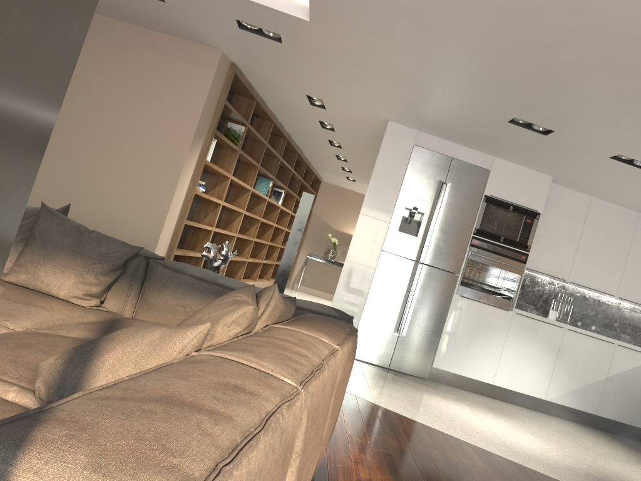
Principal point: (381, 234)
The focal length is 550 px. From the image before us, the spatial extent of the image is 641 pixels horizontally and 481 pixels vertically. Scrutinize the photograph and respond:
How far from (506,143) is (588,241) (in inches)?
70.7

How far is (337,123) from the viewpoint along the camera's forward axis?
6.66 meters

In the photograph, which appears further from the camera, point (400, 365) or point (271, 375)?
point (400, 365)

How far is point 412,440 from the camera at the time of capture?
3455 mm

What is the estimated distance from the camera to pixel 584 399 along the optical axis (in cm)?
601

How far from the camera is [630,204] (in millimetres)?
6199

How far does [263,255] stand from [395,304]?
12.8 ft

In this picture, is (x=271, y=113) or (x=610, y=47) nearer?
(x=610, y=47)

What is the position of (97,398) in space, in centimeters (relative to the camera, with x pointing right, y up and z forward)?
(-40, -23, 79)

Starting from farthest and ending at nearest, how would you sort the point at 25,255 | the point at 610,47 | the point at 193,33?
the point at 193,33
the point at 610,47
the point at 25,255

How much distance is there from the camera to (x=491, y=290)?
5930 mm

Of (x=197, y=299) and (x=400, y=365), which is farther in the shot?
(x=400, y=365)

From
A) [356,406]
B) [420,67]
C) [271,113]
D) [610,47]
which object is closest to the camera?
[610,47]

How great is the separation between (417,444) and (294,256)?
4.55ft

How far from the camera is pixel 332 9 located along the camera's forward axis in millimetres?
3622

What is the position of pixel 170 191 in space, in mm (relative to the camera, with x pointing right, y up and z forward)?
(-1958, 406, 5124)

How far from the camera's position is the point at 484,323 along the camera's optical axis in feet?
19.3

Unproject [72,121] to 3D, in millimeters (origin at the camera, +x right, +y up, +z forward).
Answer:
(-2912, 1076, 5207)

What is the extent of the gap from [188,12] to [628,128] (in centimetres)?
357

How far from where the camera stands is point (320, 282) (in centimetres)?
1233

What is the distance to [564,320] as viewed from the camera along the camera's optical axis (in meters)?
6.40

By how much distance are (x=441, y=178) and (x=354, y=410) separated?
2.91 m

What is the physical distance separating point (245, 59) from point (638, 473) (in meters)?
5.03
